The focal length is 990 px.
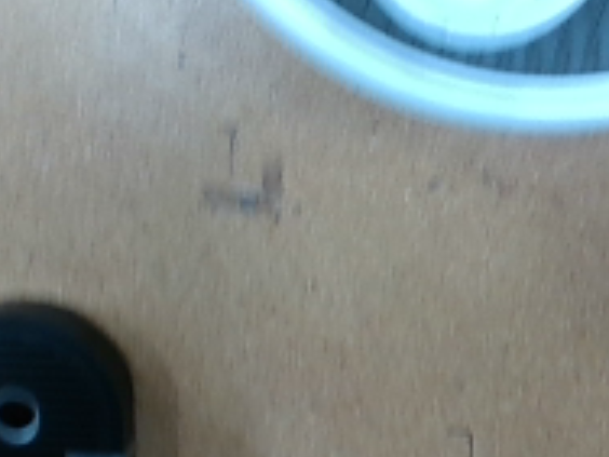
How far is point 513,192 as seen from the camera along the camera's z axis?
537 millimetres

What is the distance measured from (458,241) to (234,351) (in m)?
0.144

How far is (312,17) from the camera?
0.340 meters

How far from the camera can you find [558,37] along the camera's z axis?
34.4cm

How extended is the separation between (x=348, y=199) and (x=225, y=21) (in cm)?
11.5

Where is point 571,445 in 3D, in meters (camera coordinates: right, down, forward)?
(0.156, 0.127, 0.570)

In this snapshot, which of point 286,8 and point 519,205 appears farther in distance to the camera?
point 519,205

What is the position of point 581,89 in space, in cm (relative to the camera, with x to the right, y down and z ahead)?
(9.6, -4.8, 34.0)

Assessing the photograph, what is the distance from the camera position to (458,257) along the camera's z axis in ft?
1.799

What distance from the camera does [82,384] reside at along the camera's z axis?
0.552 m

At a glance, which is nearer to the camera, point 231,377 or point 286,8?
point 286,8

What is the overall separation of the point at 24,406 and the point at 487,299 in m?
0.266

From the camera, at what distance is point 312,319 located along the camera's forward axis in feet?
1.850

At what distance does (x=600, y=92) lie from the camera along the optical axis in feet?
1.111

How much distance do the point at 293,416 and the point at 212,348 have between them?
0.062 m

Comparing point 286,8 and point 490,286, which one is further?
point 490,286

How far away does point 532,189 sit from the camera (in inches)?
21.08

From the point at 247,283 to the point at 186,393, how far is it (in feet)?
0.255

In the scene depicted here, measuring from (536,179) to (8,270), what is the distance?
300 millimetres

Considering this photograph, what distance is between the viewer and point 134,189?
0.554 meters

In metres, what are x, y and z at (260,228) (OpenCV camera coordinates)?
(-0.024, 0.000, 0.553)
